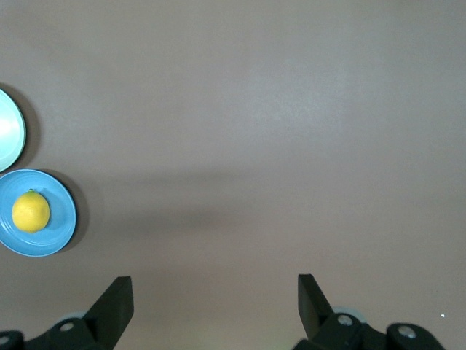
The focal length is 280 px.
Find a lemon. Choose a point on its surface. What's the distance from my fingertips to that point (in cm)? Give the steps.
Where the fingertips would meet: pixel (216, 278), depth ~ 16.4 cm
Lemon: pixel (30, 212), depth ~ 57.3 cm
Ahead = object depth - fingertip depth = 57.3 - 16.4 = 40.9 cm
Right of the fingertips ~ -40.8 cm
Down from the fingertips ~ 1.5 cm
Distance = sqrt(ahead**2 + right**2 + down**2) = sqrt(40.9**2 + (-40.8)**2 + 1.5**2) = 57.8 cm
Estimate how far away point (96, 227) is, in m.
0.636
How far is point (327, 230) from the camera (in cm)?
61.6
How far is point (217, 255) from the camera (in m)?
0.634
